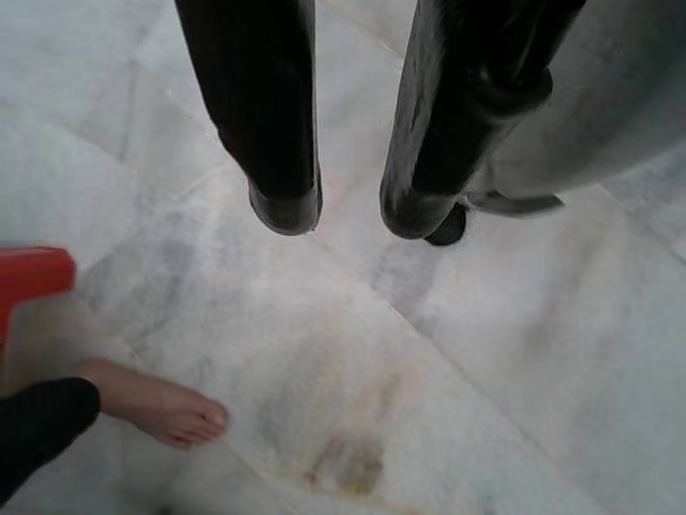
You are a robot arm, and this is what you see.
(1) Need depth of the spot at (285, 379) from the camera.
Solution: The spot at (285, 379) sits about 63.4 centimetres away.
(2) camera to the spot at (86, 415) longer than camera to the spot at (121, 65)? Answer yes or no.
Solution: no
(3) Depth reading at the spot at (193, 438)?
Solution: Roughly 62.9 centimetres.
(4) Range to the spot at (251, 453)?
Solution: Approximately 63.8 centimetres.
(5) distance camera the spot at (74, 113)
Solution: Roughly 67.9 centimetres from the viewpoint.
